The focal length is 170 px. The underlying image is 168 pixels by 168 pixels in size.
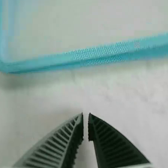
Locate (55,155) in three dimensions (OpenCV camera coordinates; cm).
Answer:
(-1.5, 3.8, 9.0)

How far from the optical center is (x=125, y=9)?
168mm

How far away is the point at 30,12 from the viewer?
0.633ft

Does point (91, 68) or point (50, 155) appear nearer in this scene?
point (50, 155)

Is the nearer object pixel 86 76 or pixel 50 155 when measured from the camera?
pixel 50 155

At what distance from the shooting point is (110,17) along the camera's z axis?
169 mm

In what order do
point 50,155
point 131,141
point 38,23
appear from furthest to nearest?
point 38,23, point 131,141, point 50,155

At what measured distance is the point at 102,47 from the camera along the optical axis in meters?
0.163

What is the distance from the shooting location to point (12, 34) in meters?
0.195

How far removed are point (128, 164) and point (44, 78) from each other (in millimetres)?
119

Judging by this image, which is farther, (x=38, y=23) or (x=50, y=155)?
(x=38, y=23)

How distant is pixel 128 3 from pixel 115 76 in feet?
0.248

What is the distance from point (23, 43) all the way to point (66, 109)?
89 mm

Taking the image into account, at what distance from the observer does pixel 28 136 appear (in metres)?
0.166

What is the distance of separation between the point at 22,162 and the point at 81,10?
150 millimetres

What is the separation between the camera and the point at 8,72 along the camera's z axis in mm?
182

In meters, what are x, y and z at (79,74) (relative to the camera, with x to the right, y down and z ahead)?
(-0.005, -0.010, 0.167)

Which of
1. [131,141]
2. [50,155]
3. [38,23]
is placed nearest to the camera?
[50,155]

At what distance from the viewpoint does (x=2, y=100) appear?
0.182 m

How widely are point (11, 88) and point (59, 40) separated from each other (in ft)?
0.234

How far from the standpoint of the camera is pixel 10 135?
0.560 ft

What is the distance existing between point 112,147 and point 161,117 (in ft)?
0.215

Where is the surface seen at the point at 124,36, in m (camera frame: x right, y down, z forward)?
(0.039, -0.045, 0.162)
